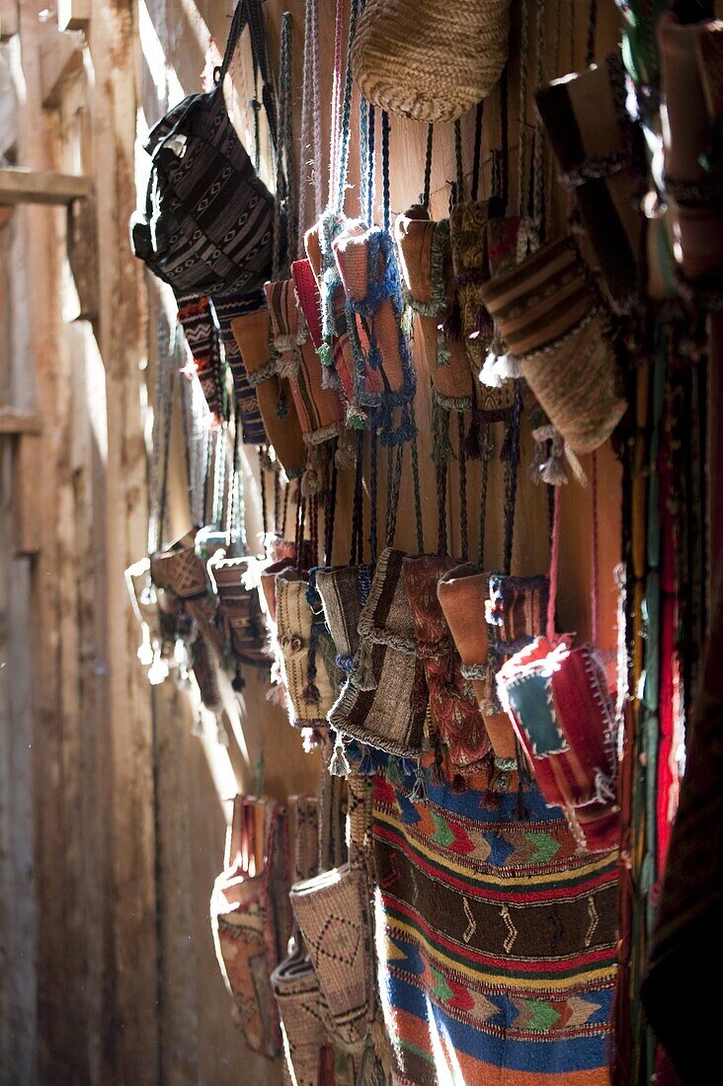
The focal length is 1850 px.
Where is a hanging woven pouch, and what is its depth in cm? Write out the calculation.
Location: (252, 918)
Edge pixels: (252, 801), (252, 1050)
Size in the image = 1050 - 801 = 249 px
Actual size: about 34.7 cm
Distance from the camera = focal length * actual size / size in the image = 1850 * 34.7 / 249 = 257.8 cm
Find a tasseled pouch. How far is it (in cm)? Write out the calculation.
Location: (565, 715)
Edge pixels: (556, 490), (585, 848)
Size in the image = sqrt((585 - 556)^2 + (848 - 490)^2) = 359 px
Actual size: about 30.1 cm
Distance from the camera = focal length * actual size / size in the image = 1850 * 30.1 / 359 = 155.1 cm
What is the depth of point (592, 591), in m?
1.665
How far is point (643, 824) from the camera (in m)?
1.508
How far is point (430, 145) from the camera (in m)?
1.894
